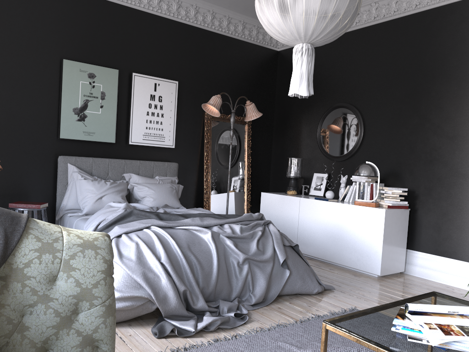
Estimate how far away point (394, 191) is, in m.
5.431
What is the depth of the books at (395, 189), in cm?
542.4
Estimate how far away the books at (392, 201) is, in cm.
543.3
